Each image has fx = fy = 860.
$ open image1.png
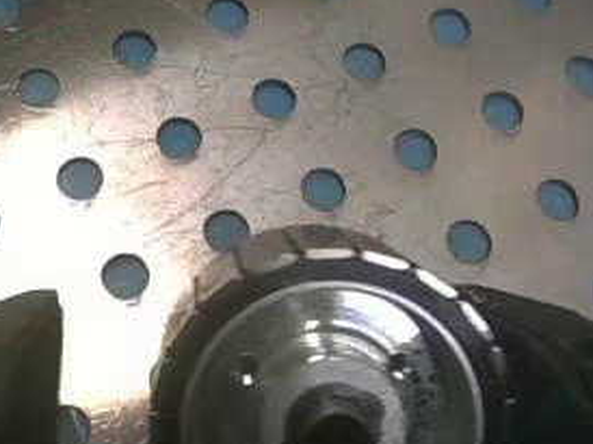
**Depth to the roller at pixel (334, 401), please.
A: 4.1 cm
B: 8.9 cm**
B: 8.9 cm

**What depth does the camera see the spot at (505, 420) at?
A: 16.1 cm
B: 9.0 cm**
B: 9.0 cm

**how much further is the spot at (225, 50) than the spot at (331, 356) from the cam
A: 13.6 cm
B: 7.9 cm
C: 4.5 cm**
C: 4.5 cm

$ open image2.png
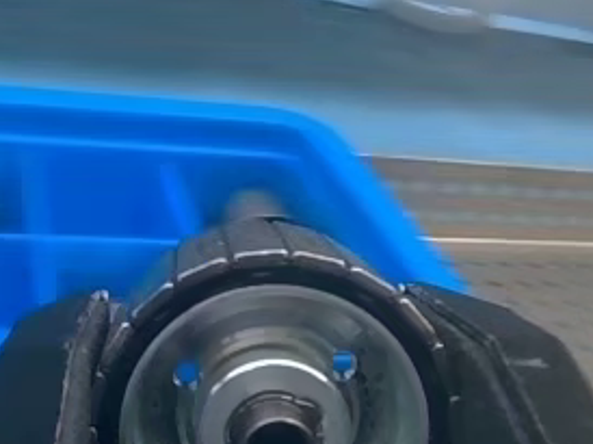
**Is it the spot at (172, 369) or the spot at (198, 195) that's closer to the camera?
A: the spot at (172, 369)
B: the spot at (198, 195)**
A: the spot at (172, 369)

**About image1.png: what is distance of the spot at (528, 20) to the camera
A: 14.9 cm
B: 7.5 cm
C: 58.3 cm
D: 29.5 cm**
A: 14.9 cm

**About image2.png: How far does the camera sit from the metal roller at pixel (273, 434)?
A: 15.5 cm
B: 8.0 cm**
B: 8.0 cm

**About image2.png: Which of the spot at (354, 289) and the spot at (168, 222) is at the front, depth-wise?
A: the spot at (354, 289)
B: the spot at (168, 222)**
A: the spot at (354, 289)

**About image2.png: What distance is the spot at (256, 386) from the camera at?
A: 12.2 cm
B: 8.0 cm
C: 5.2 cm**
B: 8.0 cm

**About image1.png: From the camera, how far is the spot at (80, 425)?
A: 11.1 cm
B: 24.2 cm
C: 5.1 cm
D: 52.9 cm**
A: 11.1 cm

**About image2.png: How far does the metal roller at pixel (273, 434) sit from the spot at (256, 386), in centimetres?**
0.5 cm

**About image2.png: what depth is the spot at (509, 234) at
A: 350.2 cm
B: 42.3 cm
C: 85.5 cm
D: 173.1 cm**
B: 42.3 cm

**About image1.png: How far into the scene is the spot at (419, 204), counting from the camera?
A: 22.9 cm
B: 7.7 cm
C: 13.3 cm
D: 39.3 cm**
C: 13.3 cm

